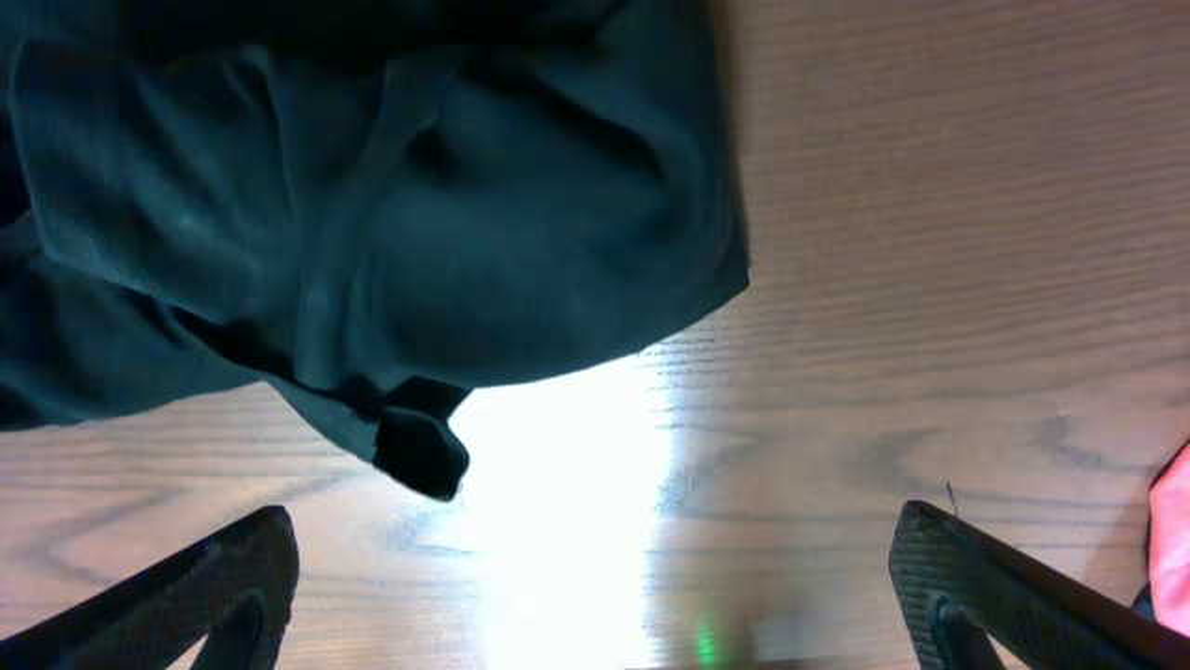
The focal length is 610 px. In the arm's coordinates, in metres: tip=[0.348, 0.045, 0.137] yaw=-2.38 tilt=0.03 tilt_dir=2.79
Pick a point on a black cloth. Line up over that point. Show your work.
Black cloth: pixel (385, 205)
Spot straight below the gripper: (586, 269)
Gap right in the image ≈ -0.066 m
Gap up in the image ≈ 0.023 m
Image right, in the arm's axes = (cos(yaw), sin(yaw)) = (cos(-2.38), sin(-2.38)) = (-0.724, -0.690)
Image up, in the arm's axes = (-sin(yaw), cos(yaw)) = (0.690, -0.724)
Move = gap right * image right + gap up * image up = -0.066 * (-0.724, -0.690) + 0.023 * (0.690, -0.724) = (0.064, 0.029) m
New position = tip + move = (0.348, 0.045) + (0.064, 0.029) = (0.412, 0.074) m
Length of the move = sqrt(0.064^2 + 0.029^2) = 0.070 m
Lined up before the move (within 0.02 m)? 0.070 >= 0.02, so no
